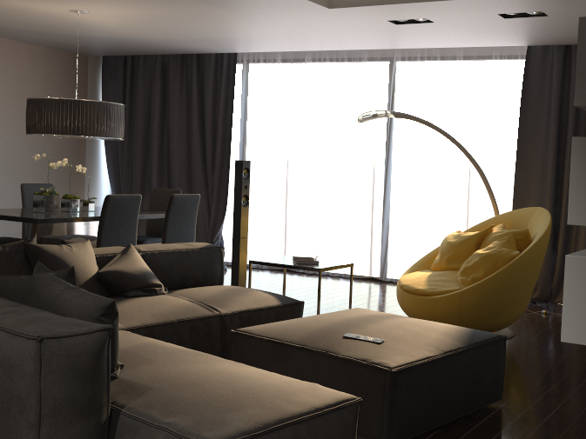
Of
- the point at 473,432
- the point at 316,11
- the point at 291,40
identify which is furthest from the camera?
the point at 291,40

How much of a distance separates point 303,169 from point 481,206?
7.11 ft

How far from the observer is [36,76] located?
359 inches

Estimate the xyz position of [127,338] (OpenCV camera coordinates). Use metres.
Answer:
(-0.76, 0.55, 3.63)

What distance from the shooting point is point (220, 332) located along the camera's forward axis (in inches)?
174

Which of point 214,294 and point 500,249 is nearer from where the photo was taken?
point 214,294

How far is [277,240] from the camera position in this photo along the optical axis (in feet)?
29.9

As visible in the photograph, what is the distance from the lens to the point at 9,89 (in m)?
8.81

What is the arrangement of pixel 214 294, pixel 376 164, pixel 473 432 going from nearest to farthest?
pixel 473 432 < pixel 214 294 < pixel 376 164

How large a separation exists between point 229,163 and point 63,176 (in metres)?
2.04

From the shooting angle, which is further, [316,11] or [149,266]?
[316,11]

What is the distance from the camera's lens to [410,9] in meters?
5.87

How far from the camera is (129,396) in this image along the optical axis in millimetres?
2793

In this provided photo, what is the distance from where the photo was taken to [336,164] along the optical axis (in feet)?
28.4

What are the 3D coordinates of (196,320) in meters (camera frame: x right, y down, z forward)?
(-0.53, 0.55, 4.30)

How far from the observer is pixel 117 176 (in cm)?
1008

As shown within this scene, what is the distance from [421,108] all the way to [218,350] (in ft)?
15.1

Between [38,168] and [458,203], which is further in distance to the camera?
[38,168]

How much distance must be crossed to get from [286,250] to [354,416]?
20.5 ft

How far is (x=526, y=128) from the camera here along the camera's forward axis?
24.0ft

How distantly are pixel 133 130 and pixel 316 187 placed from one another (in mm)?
2597

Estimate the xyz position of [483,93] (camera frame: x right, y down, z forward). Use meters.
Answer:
(2.00, -1.32, 7.85)

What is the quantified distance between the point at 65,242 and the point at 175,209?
101 cm
